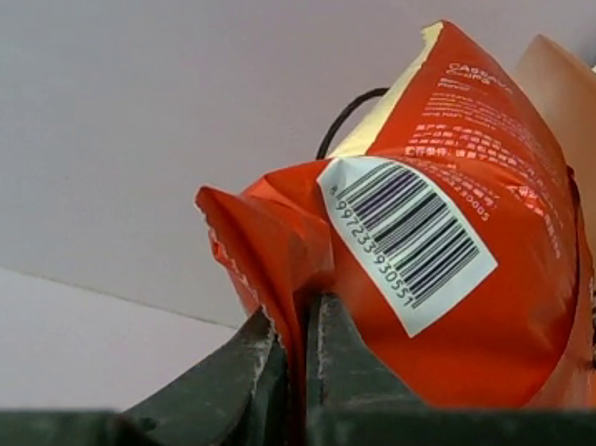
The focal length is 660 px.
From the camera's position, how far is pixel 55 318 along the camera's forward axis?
0.582 metres

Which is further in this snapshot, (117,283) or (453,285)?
(117,283)

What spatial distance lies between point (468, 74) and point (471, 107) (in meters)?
0.018

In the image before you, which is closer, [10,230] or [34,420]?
[34,420]

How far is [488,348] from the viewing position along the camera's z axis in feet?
0.501

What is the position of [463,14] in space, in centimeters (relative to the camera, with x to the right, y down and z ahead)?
(14.5, -18.2, 56.7)

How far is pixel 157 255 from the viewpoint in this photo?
0.648 meters

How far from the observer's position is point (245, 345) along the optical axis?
0.108m

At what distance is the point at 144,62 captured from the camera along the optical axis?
51.5 centimetres

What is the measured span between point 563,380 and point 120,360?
49.7 centimetres

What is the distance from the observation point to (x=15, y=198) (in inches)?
22.08

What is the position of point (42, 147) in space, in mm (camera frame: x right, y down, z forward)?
(-206, -61, 537)

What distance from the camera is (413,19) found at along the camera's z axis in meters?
0.558

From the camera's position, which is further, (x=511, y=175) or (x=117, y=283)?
(x=117, y=283)

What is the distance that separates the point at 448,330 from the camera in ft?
0.494

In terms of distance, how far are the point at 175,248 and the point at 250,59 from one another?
0.693ft

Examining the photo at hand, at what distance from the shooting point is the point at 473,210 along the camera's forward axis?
0.161 meters

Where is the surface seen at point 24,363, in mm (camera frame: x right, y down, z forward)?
(-218, 112, 527)

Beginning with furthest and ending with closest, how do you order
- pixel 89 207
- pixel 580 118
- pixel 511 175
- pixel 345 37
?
pixel 89 207
pixel 345 37
pixel 580 118
pixel 511 175

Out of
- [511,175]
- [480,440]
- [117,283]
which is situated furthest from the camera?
[117,283]

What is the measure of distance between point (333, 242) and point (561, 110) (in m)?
0.243

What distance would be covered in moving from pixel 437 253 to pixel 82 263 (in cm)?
53.0

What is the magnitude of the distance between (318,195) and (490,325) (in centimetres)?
5.1
